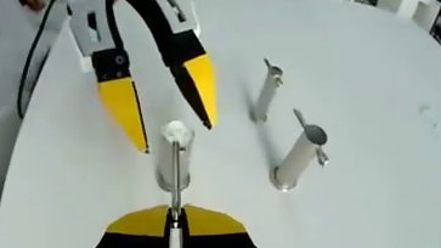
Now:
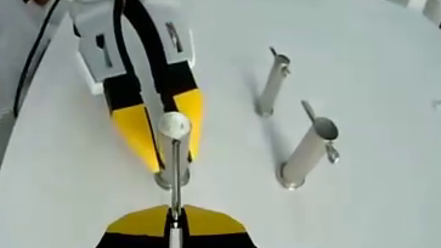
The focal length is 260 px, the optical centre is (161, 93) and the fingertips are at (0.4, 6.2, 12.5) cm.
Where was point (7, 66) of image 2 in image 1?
[9, 72]
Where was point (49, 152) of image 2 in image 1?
[55, 159]
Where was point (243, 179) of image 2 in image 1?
[240, 182]
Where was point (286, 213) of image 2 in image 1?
[280, 214]
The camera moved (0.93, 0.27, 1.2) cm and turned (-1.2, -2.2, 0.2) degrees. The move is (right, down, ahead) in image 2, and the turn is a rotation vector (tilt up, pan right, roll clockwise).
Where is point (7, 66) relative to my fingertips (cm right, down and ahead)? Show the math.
In image 1: (9, 72)
Lens distortion: significant, but it mostly cancels in the depth
Corrected for the turn = (9, 72) rotated by (1.2, 2.2, -0.2) degrees = (22, 68)
Shift in x = 22 − 7 = 15 px
Pixels from centre = 22 − 161 = -139 px
Depth = (focal length × move right − pixels from centre × move ahead) ÷ shift = (260 × 0.93 − (-139) × 1.2) ÷ 15 = (241.8 − (-166.8)) ÷ 15 = 408.6 ÷ 15 = 27.2 cm
Right of the camera ≈ -18.5 cm
Down from the camera ≈ -3.3 cm
From the fingertips = (right, down, depth) − fingertips = (-18.5, -3.3, 27.2) − (0.4, 6.2, 12.5) = (-18.9, -9.5, 14.7) cm
Between the fingers? no
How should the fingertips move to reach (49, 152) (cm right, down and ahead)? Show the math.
In image 1: (55, 159)
Lens distortion: significant, but it mostly cancels in the depth
Corrected for the turn = (55, 159) rotated by (1.2, 2.2, -0.2) degrees = (67, 153)
Shift in x = 67 − 49 = 18 px
Pixels from centre = 67 − 161 = -94 px
Depth = (focal length × move right − pixels from centre × move ahead) ÷ shift = (260 × 0.93 − (-94) × 1.2) ÷ 18 = (241.8 − (-112.8)) ÷ 18 = 354.6 ÷ 18 = 19.7 cm
Right of the camera ≈ -9.3 cm
Down from the camera ≈ 4.9 cm
From the fingertips = (right, down, depth) − fingertips = (-9.3, 4.9, 19.7) − (0.4, 6.2, 12.5) = (-9.7, -1.3, 7.2) cm
Between the fingers? no
